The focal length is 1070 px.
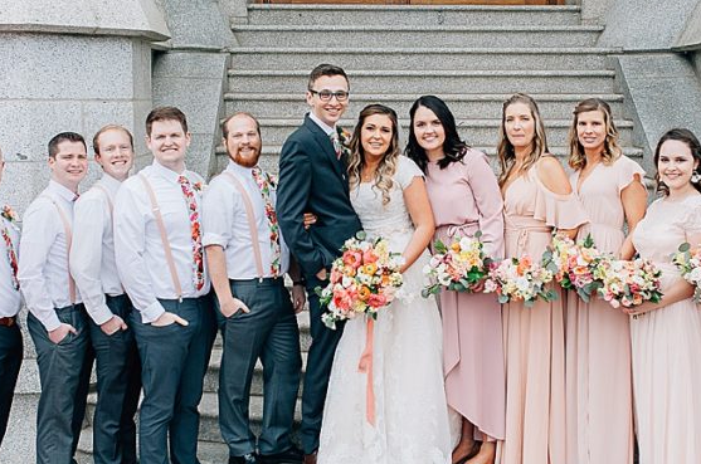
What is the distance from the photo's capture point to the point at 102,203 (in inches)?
205

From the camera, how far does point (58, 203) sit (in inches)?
205

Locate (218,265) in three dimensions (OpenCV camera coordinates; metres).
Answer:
(-0.64, 0.17, 5.28)

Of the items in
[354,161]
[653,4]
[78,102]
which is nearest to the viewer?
[354,161]

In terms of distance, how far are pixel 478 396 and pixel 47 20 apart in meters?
3.18

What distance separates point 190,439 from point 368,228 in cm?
141

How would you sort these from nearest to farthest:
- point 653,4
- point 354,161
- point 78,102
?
point 354,161 → point 78,102 → point 653,4

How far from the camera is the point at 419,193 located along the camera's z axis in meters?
5.24

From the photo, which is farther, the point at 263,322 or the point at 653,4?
the point at 653,4

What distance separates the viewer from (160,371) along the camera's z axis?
17.3 feet

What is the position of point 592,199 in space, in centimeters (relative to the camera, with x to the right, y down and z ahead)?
(119, -16, 520)

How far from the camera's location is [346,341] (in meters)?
5.39

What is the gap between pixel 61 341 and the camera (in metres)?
5.27

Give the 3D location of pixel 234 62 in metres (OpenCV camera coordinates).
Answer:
(-0.93, -1.38, 8.75)

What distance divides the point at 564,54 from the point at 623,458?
4321 millimetres

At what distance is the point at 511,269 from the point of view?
16.7 feet

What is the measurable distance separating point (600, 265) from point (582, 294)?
18 centimetres

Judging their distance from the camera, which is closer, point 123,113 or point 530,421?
point 530,421

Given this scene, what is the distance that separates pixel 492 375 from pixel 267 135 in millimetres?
3274

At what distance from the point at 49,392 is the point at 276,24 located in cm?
485

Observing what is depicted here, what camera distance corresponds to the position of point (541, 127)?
5.34 meters

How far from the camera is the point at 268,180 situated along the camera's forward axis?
5.51 metres
